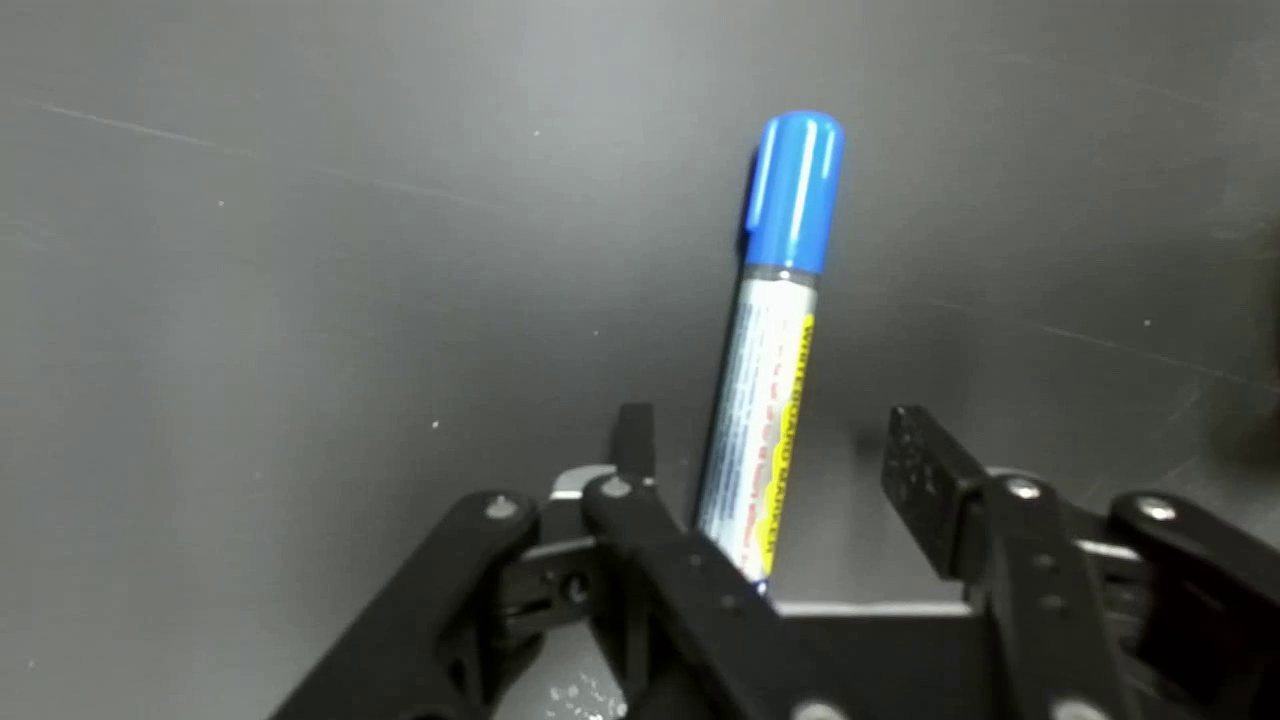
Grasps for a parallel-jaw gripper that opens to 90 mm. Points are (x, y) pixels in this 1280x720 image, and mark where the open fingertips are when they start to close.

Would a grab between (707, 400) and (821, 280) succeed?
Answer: No

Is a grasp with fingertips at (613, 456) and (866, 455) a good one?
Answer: Yes

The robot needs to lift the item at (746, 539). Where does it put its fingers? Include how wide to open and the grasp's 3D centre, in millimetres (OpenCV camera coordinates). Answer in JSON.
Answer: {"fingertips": [[683, 326], [844, 353]], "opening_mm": 40, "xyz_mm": [29, -6, 178]}

